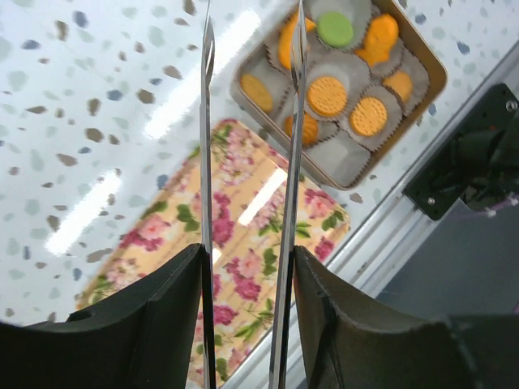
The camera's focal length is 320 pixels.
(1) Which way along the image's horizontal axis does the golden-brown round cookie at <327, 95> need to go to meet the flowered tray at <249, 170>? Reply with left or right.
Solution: Left
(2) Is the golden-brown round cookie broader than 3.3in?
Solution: Nope
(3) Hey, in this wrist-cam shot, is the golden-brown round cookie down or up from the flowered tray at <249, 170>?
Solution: Up
